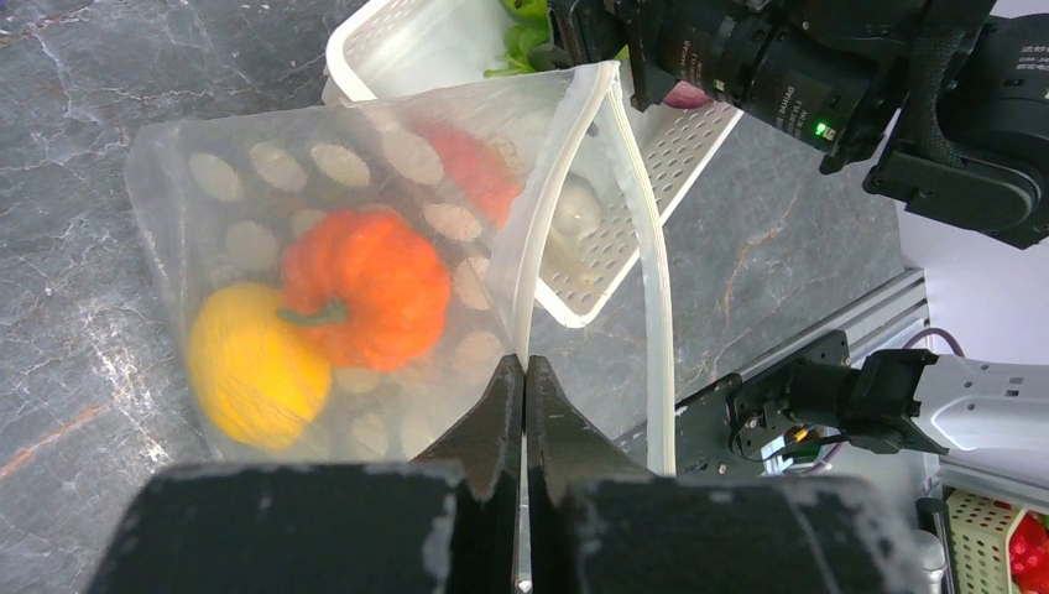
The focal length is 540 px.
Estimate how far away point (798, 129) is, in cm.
24.2
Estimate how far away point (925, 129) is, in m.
0.20
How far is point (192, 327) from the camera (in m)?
0.28
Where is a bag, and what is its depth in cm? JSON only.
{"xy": [210, 173], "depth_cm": 28.3}
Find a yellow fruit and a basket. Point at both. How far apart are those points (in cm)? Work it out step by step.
Yellow fruit: pixel (248, 365), depth: about 26.2 cm
Basket: pixel (699, 130), depth: about 40.7 cm
Difference in the image plane: about 31.2 cm
Depth difference = 40.7 - 26.2 = 14.5 cm
Distance = sqrt(difference in the image plane^2 + depth difference^2) = sqrt(31.2^2 + 14.5^2) = 34.4 cm
